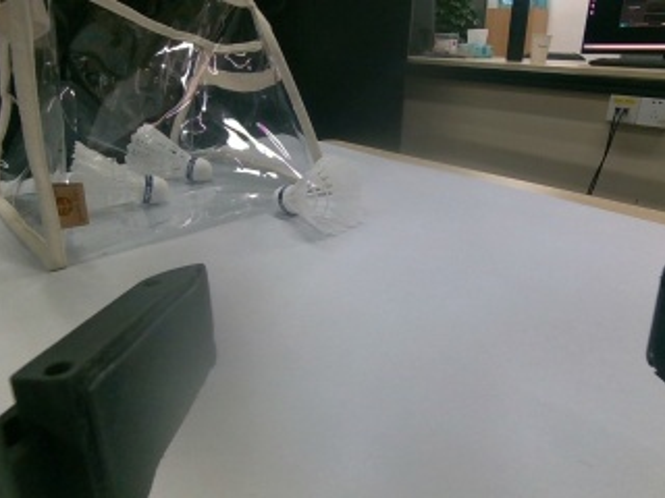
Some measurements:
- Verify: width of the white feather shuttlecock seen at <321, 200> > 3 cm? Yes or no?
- Yes.
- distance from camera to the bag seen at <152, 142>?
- ~37.1 cm.
